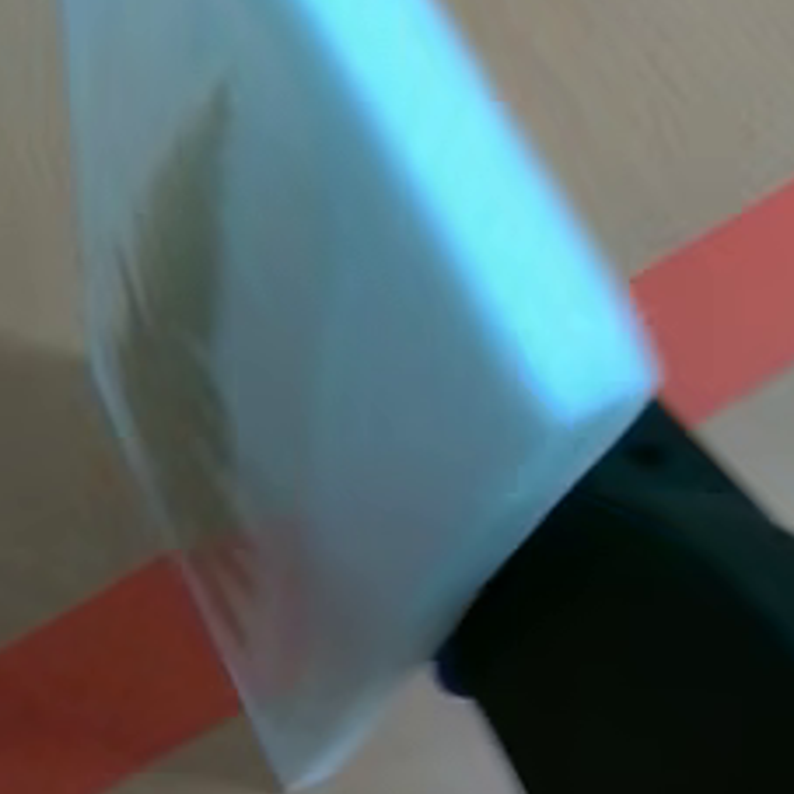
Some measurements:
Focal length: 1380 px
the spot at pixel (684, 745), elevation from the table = 6.6cm
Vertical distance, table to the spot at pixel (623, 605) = 6.4cm
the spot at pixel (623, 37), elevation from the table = 0.0cm
